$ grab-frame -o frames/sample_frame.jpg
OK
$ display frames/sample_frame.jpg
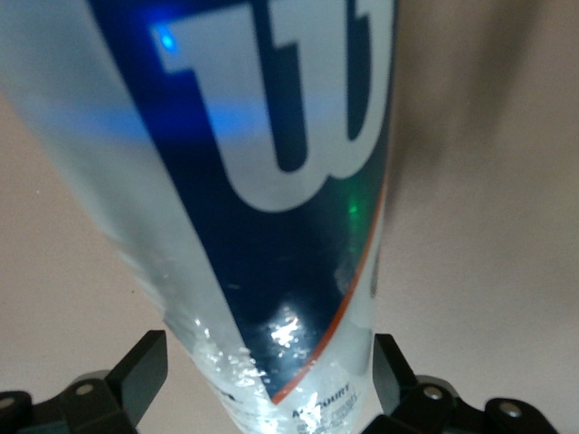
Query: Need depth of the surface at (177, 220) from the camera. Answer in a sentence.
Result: In this image, the depth of the surface at (177, 220) is roughly 6.1 cm.
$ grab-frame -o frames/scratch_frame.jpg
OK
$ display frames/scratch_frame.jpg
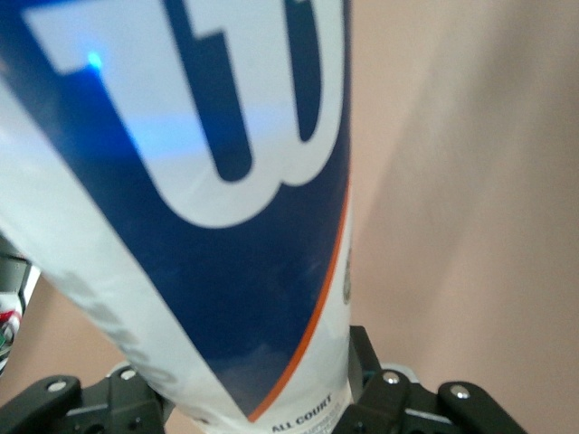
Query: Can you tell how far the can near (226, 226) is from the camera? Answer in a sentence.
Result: In this image, the depth of the can near (226, 226) is roughly 5.3 cm.
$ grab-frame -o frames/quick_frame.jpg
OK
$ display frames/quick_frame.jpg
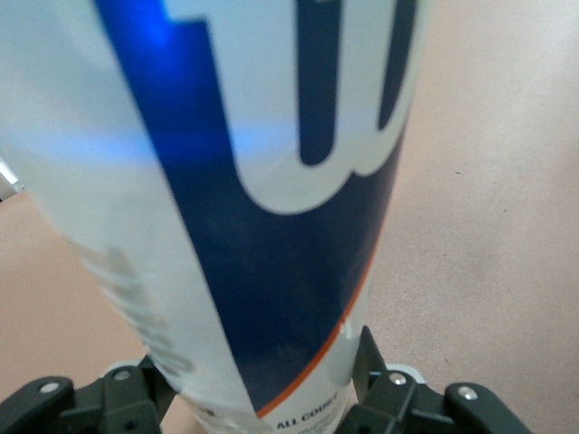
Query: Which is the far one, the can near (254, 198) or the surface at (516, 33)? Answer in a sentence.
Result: For the can near (254, 198) versus the surface at (516, 33), the deeper object is the surface at (516, 33).
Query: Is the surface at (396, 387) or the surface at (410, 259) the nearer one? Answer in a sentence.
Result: Of the surface at (396, 387) and the surface at (410, 259), the one in front from the camera's view is the surface at (396, 387).
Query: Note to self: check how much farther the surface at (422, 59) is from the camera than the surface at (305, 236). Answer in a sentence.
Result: Along the optical axis, the surface at (422, 59) lies beyond the surface at (305, 236) by 37.8 cm.
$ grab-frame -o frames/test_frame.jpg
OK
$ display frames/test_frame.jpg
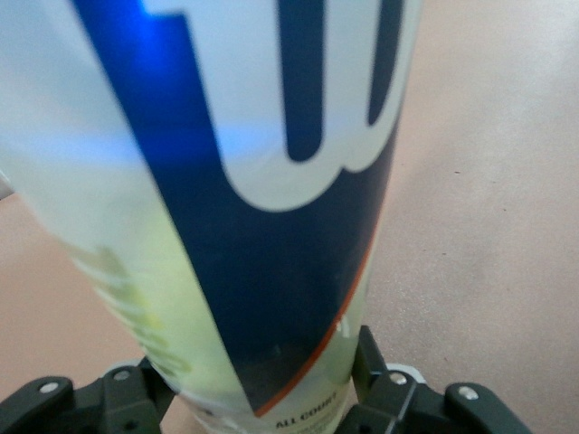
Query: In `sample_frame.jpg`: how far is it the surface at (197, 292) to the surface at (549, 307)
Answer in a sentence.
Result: The direct distance between the surface at (197, 292) and the surface at (549, 307) works out to 23.4 cm.
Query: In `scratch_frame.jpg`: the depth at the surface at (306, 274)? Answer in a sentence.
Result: Relative to the camera, the surface at (306, 274) sits at a depth of 6.8 cm.
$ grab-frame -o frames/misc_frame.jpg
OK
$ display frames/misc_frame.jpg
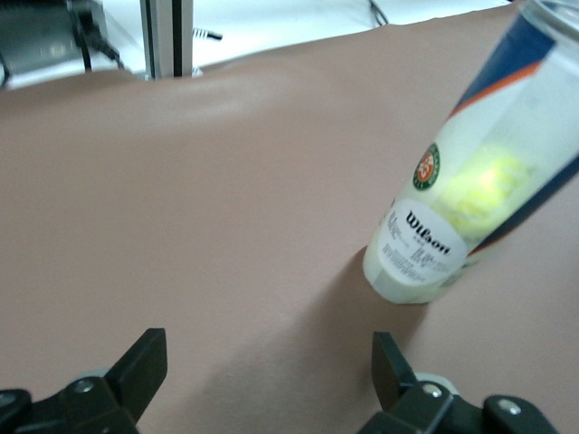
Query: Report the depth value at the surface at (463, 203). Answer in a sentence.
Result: From where the picture was taken, the surface at (463, 203) is about 20.1 cm away.
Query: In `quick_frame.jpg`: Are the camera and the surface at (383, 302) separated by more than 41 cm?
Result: no
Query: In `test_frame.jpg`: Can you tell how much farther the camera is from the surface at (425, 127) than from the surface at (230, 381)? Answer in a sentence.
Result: Relative to the camera, the surface at (425, 127) is deeper than the surface at (230, 381) by 24.8 cm.
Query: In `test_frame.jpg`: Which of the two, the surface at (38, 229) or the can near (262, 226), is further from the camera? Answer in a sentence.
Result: Between the surface at (38, 229) and the can near (262, 226), the one lying at greater depth is the surface at (38, 229).
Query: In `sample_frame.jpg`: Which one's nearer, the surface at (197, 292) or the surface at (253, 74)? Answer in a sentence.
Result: Measured from the camera, the closer of the surface at (197, 292) and the surface at (253, 74) is the surface at (253, 74).
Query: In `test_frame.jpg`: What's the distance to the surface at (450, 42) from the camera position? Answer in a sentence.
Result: From where the picture was taken, the surface at (450, 42) is about 46.3 cm away.
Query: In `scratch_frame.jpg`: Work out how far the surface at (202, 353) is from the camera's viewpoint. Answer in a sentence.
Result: From the look of it, the surface at (202, 353) is 7.3 cm from the camera.
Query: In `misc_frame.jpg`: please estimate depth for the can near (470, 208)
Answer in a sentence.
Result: The can near (470, 208) is at a depth of 20.0 cm.
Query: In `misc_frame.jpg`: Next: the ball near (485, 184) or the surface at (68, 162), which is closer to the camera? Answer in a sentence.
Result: Looking at the ball near (485, 184) and the surface at (68, 162), the camera sits closer to the ball near (485, 184).
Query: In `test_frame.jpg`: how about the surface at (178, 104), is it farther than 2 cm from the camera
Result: yes
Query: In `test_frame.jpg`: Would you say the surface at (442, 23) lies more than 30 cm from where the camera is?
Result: yes
